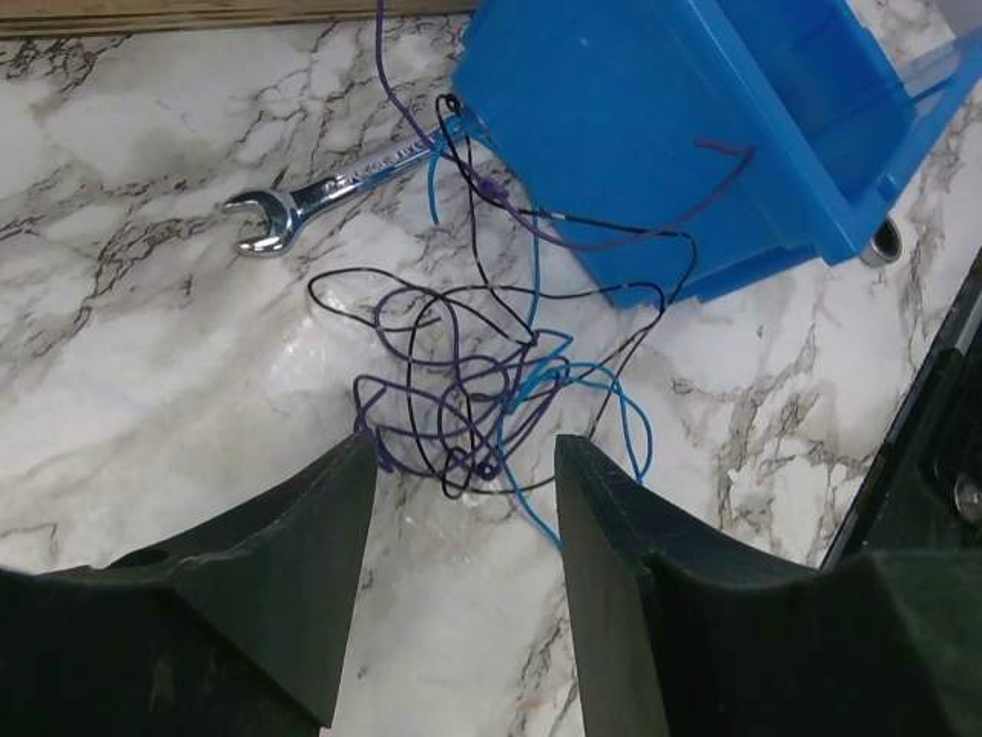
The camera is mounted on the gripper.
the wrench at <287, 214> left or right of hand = left
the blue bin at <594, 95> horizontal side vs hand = right
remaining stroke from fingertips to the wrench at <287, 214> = 10.4 centimetres
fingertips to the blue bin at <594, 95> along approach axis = 12.9 centimetres
